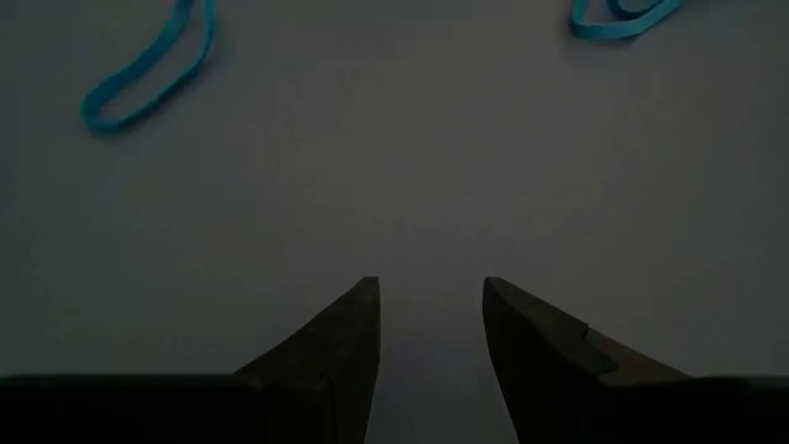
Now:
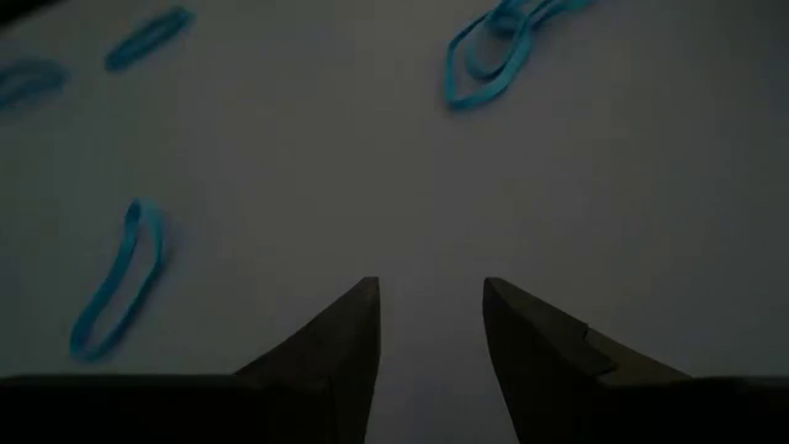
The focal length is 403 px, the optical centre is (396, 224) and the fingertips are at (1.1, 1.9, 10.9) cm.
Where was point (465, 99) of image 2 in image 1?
[594, 27]
